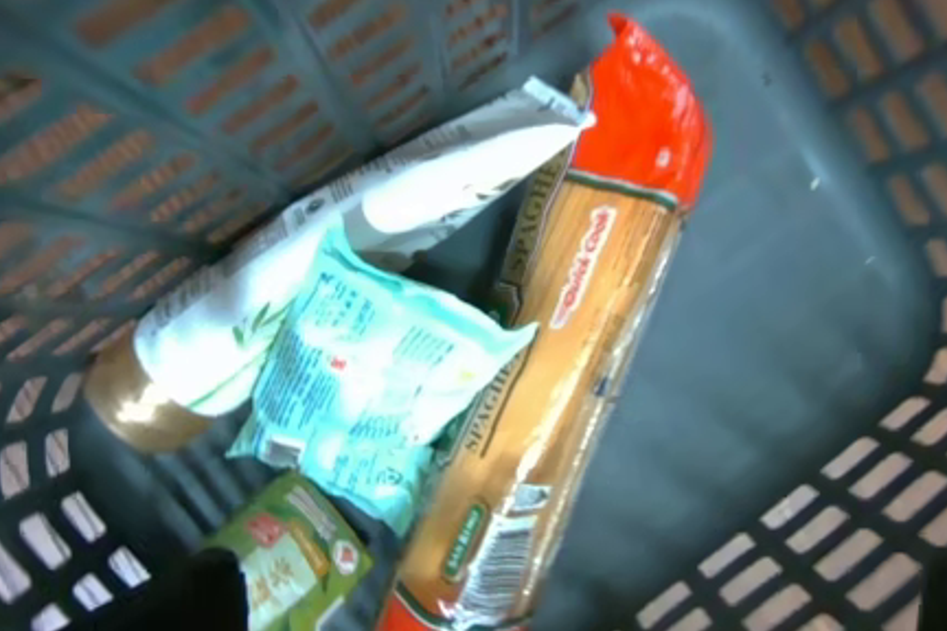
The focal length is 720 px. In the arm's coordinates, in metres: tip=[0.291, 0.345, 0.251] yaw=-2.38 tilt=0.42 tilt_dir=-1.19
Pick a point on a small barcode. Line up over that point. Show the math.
Small barcode: at (503, 559)
Where the gripper would land: (489, 386)
Offset right in the picture: about 0.004 m
Offset up in the picture: about -0.066 m
Picture right, in the arm's axes = (cos(yaw), sin(yaw)) = (cos(-2.38), sin(-2.38)) = (-0.724, -0.690)
Picture up, in the arm's axes = (-sin(yaw), cos(yaw)) = (0.690, -0.724)
Move = offset right * picture right + offset up * picture up = 0.004 * (-0.724, -0.690) + (-0.066) * (0.690, -0.724) = (-0.048, 0.045) m
New position = tip + move = (0.291, 0.345) + (-0.048, 0.045) = (0.243, 0.390) m
Length of the move = sqrt((-0.048)^2 + 0.045^2) = 0.066 m
Lined up to begin with (within 0.02 m)? 0.066 >= 0.02, so no
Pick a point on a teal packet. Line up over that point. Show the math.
Teal packet: at (384, 358)
Where the gripper would land: (489, 386)
Offset right in the picture: about -0.039 m
Offset up in the picture: about 0.013 m
Picture right, in the arm's axes = (cos(yaw), sin(yaw)) = (cos(-2.38), sin(-2.38)) = (-0.724, -0.690)
Picture up, in the arm's axes = (-sin(yaw), cos(yaw)) = (0.690, -0.724)
Move = offset right * picture right + offset up * picture up = -0.039 * (-0.724, -0.690) + 0.013 * (0.690, -0.724) = (0.037, 0.017) m
New position = tip + move = (0.291, 0.345) + (0.037, 0.017) = (0.328, 0.362) m
Length of the move = sqrt(0.037^2 + 0.017^2) = 0.041 m
Lined up to begin with (within 0.02 m)? 0.041 >= 0.02, so no
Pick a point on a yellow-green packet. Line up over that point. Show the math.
Yellow-green packet: at (307, 561)
Where the gripper would land: (489, 386)
Offset right in the picture: about -0.070 m
Offset up in the picture: about -0.067 m
Picture right, in the arm's axes = (cos(yaw), sin(yaw)) = (cos(-2.38), sin(-2.38)) = (-0.724, -0.690)
Picture up, in the arm's axes = (-sin(yaw), cos(yaw)) = (0.690, -0.724)
Move = offset right * picture right + offset up * picture up = -0.070 * (-0.724, -0.690) + (-0.067) * (0.690, -0.724) = (0.004, 0.097) m
New position = tip + move = (0.291, 0.345) + (0.004, 0.097) = (0.295, 0.442) m
Length of the move = sqrt(0.004^2 + 0.097^2) = 0.097 m
Lined up to begin with (within 0.02 m)? 0.097 >= 0.02, so no
